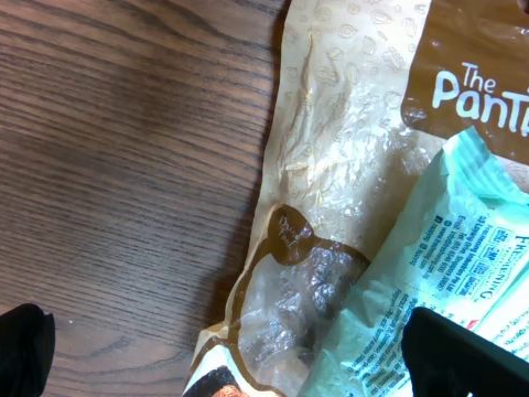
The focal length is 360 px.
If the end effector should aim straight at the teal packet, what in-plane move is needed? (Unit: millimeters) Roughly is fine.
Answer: right: 68 and up: 22
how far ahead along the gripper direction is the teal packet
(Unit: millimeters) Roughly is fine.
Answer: 7
